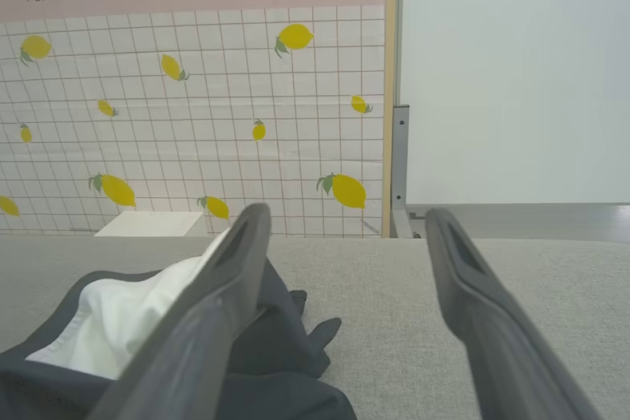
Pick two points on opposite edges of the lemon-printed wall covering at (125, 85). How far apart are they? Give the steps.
Physical span ≈ 45.5 cm
Endpoints: (125, 14), (125, 208)
Span in the image = 208 − 14 = 194 px
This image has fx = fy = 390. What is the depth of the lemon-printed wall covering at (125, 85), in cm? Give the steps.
Depth = focal length × physical span ÷ span in the image = 390 × 45.5 ÷ 194 = 91.5 cm
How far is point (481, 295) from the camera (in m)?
0.079
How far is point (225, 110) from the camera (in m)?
0.856
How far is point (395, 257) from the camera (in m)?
0.396
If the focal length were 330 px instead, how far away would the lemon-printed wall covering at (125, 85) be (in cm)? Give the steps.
Depth = focal length × physical span ÷ span in the image = 330 × 45.5 ÷ 194 = 77.4 cm
